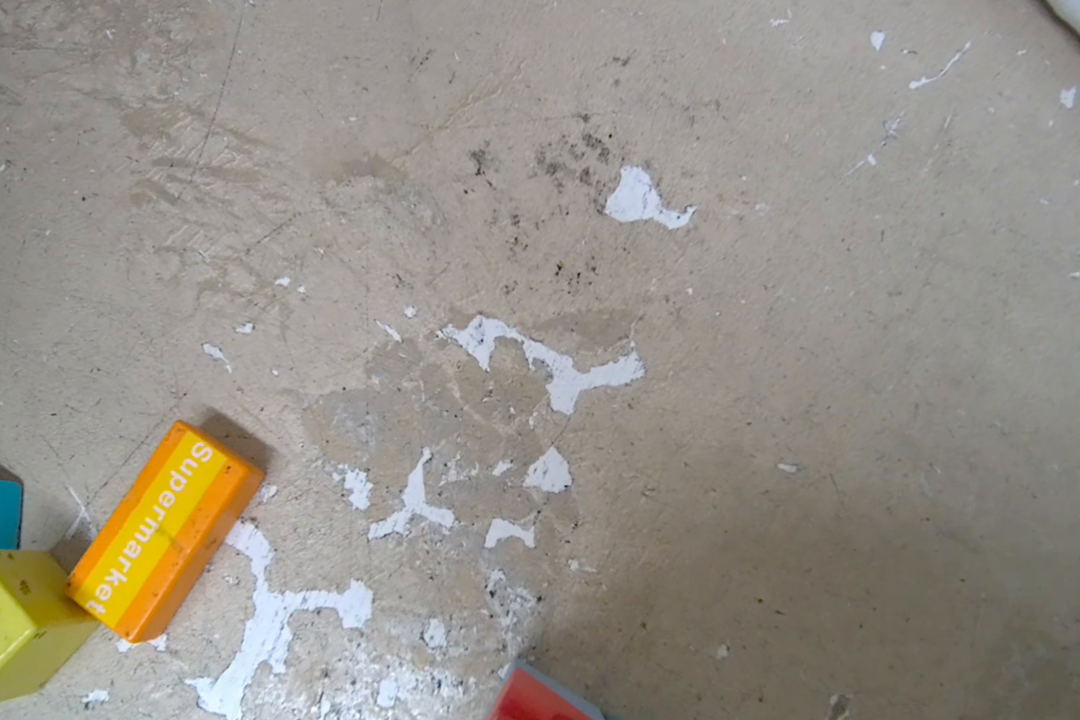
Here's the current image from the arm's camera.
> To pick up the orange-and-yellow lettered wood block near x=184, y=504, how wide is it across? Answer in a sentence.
The orange-and-yellow lettered wood block near x=184, y=504 is roughly 30 mm across.
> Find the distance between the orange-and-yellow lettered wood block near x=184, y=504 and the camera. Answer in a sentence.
The orange-and-yellow lettered wood block near x=184, y=504 is at a depth of 189 mm.
